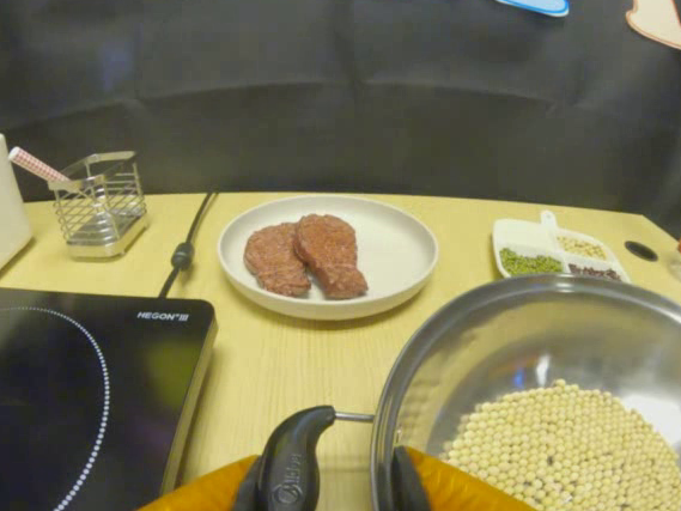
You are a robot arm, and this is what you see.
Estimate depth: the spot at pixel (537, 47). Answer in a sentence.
The z-distance from the camera to the spot at pixel (537, 47) is 18.0 inches.
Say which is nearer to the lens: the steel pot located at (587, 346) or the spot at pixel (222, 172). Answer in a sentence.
Of the steel pot located at (587, 346) and the spot at pixel (222, 172), the lower depth value goes to the steel pot located at (587, 346).
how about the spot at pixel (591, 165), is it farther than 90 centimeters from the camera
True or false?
false
